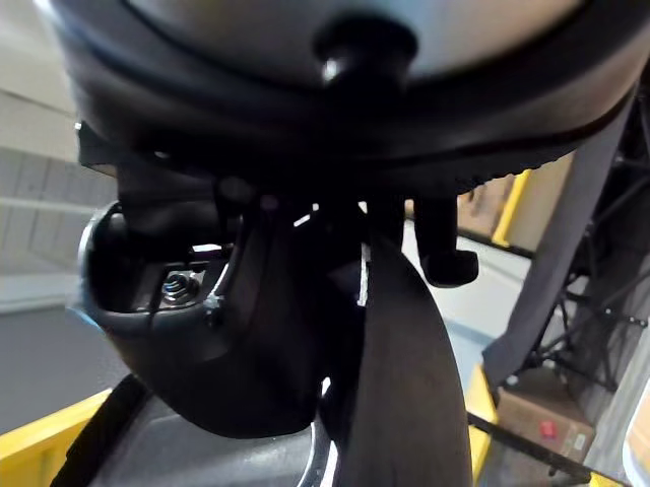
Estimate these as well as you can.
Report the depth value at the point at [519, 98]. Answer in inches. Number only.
2.0
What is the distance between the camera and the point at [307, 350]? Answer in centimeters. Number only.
6.9
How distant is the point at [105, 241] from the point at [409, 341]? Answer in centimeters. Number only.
6.7
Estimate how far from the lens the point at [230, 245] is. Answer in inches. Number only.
2.5
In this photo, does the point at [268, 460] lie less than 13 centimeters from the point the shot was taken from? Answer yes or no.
yes
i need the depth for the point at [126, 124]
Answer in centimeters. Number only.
5.4
